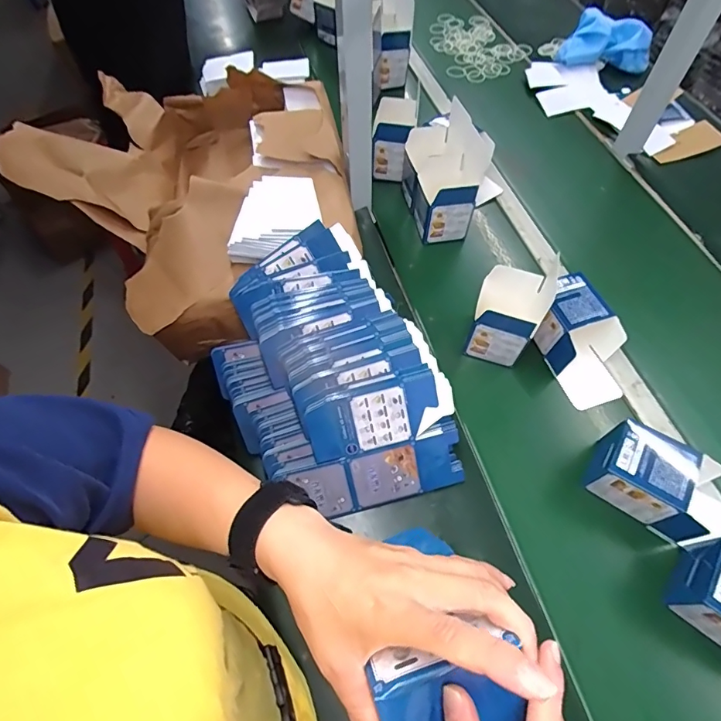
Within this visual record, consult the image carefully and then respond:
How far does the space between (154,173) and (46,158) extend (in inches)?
6.90

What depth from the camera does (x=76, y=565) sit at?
20.7 centimetres

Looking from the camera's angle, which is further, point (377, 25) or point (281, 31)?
point (281, 31)

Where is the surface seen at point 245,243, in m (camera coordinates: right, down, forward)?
(-0.159, -0.163, 0.615)

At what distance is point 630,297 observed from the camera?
2.455ft

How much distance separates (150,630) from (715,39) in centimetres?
248.9

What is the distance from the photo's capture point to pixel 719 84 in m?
1.70

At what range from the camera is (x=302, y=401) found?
1.754 ft

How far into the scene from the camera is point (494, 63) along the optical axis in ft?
3.43

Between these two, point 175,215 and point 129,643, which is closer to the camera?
point 129,643

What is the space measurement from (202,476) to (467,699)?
0.719 ft

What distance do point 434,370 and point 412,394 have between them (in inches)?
1.76

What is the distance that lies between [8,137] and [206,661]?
829mm

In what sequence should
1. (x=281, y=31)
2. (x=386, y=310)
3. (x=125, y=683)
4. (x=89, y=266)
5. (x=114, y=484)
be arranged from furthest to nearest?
1. (x=89, y=266)
2. (x=281, y=31)
3. (x=386, y=310)
4. (x=114, y=484)
5. (x=125, y=683)

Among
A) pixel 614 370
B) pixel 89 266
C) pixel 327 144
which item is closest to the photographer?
pixel 614 370

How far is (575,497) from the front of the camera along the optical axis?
63.9 cm

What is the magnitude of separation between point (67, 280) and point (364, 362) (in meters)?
1.48

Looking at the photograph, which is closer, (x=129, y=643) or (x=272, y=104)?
(x=129, y=643)

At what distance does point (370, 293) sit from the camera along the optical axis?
59.0 cm

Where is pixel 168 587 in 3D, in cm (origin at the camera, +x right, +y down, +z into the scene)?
(-9.7, 11.5, 22.9)

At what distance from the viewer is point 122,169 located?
0.79m

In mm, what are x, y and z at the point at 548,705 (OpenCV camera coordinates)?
(96, 177, 232)

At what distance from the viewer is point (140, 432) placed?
1.067 ft
